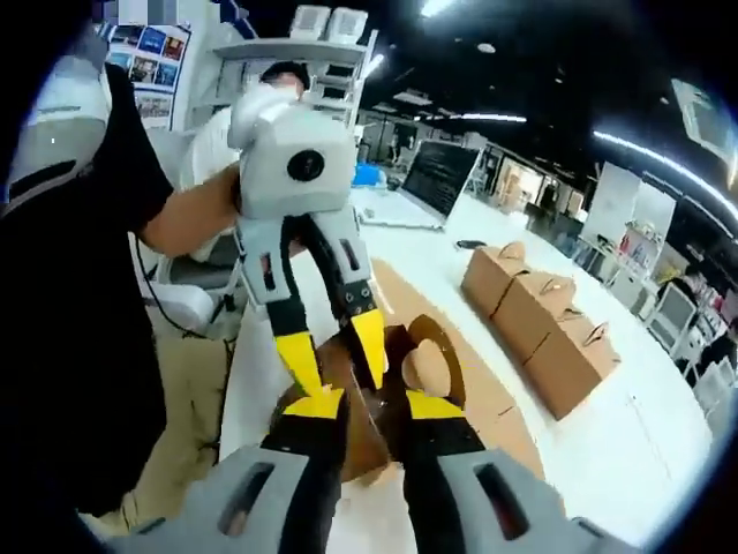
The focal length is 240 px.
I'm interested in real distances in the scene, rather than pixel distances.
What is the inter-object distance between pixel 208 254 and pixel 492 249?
2.760ft

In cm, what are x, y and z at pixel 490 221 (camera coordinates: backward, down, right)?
(-99.2, -26.5, 53.4)

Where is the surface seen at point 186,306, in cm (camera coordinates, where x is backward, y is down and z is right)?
(-35.4, 5.0, -34.9)

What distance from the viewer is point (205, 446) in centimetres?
21.7

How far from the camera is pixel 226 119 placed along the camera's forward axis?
1.714 feet

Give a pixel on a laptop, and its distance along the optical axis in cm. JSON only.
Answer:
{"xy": [436, 173], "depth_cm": 72.8}

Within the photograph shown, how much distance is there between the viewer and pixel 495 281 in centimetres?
34.0

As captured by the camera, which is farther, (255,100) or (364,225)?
(364,225)

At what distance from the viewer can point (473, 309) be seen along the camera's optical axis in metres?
0.368

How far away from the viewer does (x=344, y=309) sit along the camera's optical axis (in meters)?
0.152

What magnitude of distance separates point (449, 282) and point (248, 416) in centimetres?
37.9

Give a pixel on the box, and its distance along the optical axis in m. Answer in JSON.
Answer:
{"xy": [359, 443], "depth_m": 0.106}

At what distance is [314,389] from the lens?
123 mm

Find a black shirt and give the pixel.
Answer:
[82,299]

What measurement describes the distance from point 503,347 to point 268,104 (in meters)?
0.371

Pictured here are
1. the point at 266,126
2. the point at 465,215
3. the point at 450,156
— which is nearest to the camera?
the point at 266,126

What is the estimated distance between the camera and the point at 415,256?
0.495m

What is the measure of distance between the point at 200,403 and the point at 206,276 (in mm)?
562

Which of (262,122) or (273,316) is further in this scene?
(273,316)

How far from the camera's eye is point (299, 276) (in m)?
0.358
